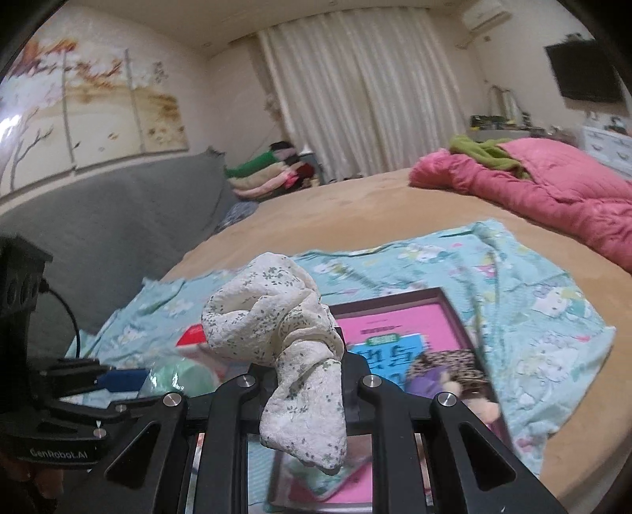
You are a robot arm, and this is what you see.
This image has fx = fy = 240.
**Question:** In terms of distance from the camera, does point (232, 442) exceed point (501, 378)?
1) Yes 2) No
**Answer:** 2

**Question:** Estimate the camera's range to point (412, 82).
1) 2074 millimetres 2) 1400 millimetres
**Answer:** 1

**Question:** How much distance separates the camera from point (324, 69)?
1) 2106 millimetres 2) 4246 millimetres
**Answer:** 1

**Question:** What's the camera's distance to point (450, 191)?
1) 308 millimetres 2) 870 millimetres 3) 518 millimetres 4) 1461 millimetres
**Answer:** 2

